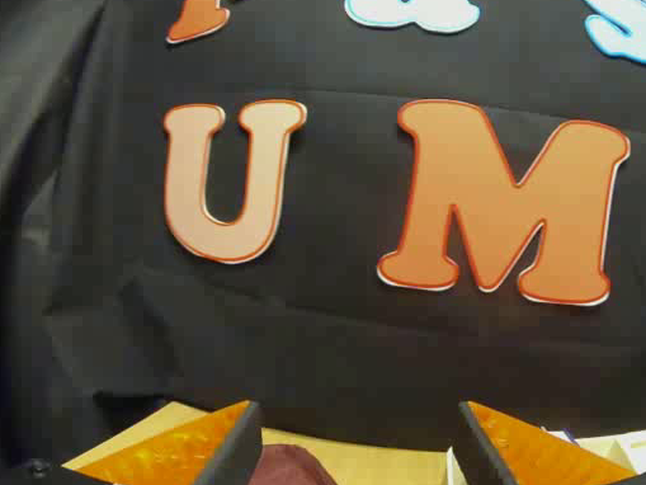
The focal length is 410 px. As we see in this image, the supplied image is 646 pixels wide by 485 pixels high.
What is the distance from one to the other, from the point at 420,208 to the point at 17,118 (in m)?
0.745

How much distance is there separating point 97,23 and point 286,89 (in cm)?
51.5

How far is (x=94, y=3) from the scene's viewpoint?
0.647 metres

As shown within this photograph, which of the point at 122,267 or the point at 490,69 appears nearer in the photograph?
the point at 490,69

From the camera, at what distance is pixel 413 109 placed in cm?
55.4

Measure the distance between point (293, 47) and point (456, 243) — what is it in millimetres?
444

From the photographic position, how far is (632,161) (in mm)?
481

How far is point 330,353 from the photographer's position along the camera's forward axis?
65.6 centimetres

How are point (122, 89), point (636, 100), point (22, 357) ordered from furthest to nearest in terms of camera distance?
1. point (122, 89)
2. point (22, 357)
3. point (636, 100)

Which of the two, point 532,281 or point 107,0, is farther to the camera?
point 107,0

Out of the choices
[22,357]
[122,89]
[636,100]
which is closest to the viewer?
[636,100]

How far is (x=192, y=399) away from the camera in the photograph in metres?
0.754

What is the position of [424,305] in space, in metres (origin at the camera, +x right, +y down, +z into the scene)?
(0.154, 0.111, 0.601)

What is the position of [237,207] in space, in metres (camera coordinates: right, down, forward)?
(-0.141, -0.064, 0.657)

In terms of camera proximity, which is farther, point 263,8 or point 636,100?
point 263,8

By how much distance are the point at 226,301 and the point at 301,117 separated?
1.216 ft

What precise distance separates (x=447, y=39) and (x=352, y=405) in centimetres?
72.5

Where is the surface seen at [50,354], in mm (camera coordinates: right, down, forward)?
(-530, 250, 628)

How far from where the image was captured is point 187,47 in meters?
0.648

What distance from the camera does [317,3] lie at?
582 millimetres

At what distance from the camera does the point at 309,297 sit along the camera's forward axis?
0.642 m

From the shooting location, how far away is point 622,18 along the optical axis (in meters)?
0.431

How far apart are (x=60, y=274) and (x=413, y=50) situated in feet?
2.536
